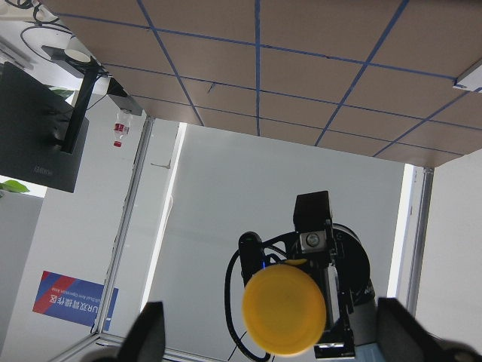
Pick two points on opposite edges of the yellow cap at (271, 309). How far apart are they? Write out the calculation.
Physical size ≈ 4.5 cm
Edges: (242, 309), (325, 309)
Size in pixels = 325 - 242 = 83 px
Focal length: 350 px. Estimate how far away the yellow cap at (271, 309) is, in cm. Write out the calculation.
Depth = focal length × physical size / size in pixels = 350 × 4.5 / 83 = 19.0 cm
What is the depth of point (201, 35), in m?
0.775
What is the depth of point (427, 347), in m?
0.109
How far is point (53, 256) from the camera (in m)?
2.717
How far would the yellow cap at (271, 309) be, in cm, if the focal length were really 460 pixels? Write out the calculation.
Depth = focal length × physical size / size in pixels = 460 × 4.5 / 83 = 24.9 cm
